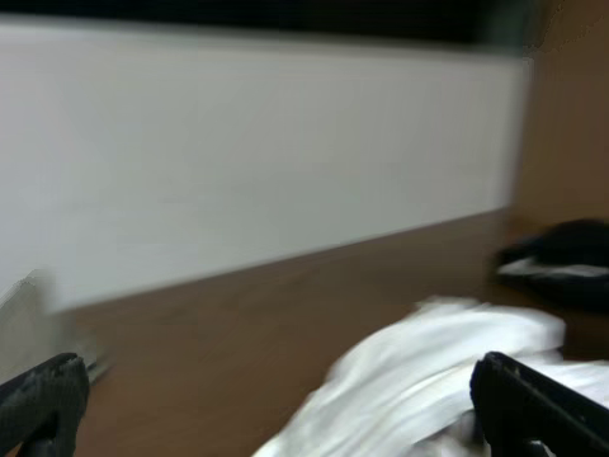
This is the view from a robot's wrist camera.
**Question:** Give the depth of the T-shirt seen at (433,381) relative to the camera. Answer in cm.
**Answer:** 32.3 cm

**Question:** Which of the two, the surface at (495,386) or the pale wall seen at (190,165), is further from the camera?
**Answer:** the pale wall seen at (190,165)

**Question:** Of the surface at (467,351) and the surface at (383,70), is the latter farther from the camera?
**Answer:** yes

